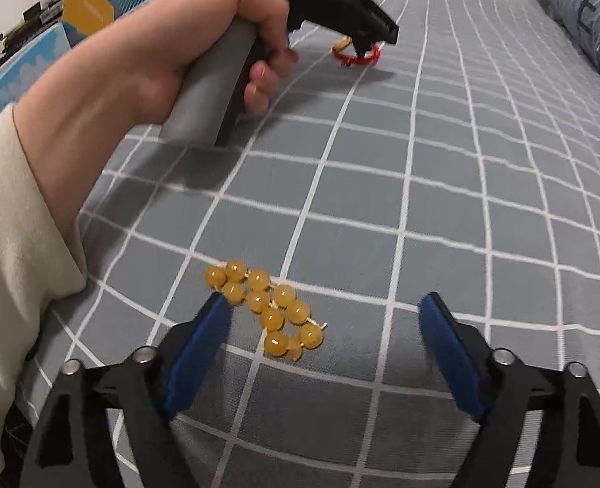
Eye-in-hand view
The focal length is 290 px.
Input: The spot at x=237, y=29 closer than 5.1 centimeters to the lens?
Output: Nope.
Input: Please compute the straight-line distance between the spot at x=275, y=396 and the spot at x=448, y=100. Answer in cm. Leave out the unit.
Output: 24.2
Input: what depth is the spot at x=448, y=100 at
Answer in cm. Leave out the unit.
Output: 19.4
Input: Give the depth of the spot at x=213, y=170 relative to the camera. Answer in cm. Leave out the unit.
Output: 16.7
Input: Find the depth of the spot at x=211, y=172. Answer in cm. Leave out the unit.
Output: 16.7
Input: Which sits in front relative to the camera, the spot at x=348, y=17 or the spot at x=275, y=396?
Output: spot at x=275, y=396
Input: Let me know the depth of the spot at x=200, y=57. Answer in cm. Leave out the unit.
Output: 12.0
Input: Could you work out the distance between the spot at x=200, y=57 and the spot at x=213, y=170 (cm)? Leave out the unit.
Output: 6.9
